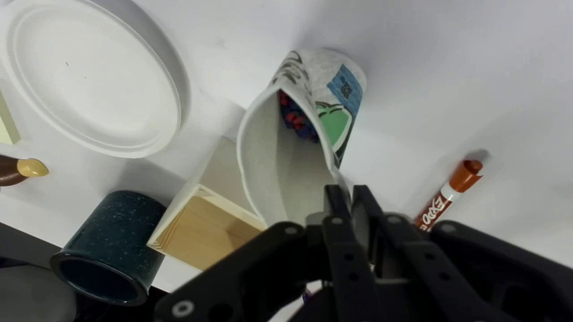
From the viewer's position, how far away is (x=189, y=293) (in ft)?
0.290

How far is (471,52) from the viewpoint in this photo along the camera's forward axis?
21.9cm

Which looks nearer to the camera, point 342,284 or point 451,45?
point 342,284

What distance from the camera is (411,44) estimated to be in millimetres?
223

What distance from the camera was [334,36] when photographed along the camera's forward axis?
0.751ft

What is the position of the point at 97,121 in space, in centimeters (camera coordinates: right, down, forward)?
(-18.8, -4.1, 32.3)

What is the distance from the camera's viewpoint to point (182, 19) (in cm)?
24.1

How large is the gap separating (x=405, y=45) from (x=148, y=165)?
0.918 feet

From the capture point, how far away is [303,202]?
190 millimetres

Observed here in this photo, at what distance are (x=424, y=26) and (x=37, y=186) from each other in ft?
1.550

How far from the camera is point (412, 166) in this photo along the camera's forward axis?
0.291 meters

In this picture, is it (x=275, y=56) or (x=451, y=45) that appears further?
(x=275, y=56)

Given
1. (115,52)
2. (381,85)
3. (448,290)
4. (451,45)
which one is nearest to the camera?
(448,290)

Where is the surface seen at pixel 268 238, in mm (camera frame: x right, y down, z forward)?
(-7, 26, 115)

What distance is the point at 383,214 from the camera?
0.442ft

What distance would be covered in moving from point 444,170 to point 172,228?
28.1 cm

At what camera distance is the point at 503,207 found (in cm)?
30.5

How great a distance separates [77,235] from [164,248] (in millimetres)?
92

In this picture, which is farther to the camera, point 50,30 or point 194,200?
point 194,200

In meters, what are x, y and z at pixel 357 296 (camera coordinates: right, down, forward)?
(0.017, 0.032, 0.079)

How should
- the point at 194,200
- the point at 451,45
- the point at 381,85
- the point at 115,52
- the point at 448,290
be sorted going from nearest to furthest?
the point at 448,290 → the point at 451,45 → the point at 381,85 → the point at 115,52 → the point at 194,200

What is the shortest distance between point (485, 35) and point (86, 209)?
478 mm

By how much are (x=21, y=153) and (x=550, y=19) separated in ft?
1.664
